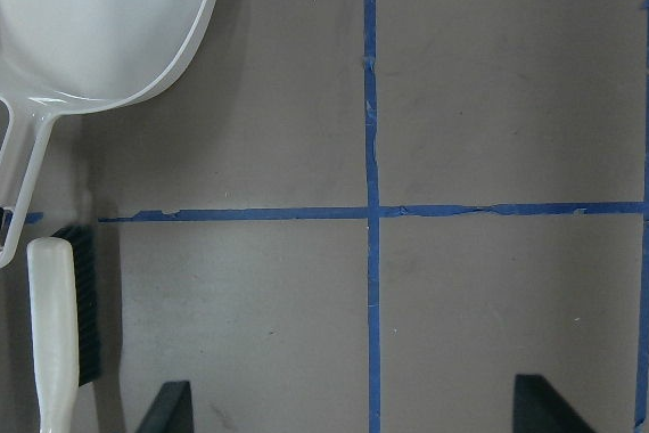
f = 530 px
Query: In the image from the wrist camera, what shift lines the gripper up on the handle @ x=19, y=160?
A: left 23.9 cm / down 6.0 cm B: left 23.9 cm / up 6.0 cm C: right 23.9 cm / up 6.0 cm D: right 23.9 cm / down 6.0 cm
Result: B
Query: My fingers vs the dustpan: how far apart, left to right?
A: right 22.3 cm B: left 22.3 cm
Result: B
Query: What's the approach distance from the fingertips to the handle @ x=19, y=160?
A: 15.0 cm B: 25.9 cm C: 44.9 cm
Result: B
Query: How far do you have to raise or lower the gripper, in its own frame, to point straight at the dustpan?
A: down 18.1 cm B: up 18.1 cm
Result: B
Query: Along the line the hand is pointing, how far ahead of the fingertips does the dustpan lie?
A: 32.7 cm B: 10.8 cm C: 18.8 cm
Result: A
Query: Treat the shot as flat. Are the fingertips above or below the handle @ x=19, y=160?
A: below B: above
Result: A
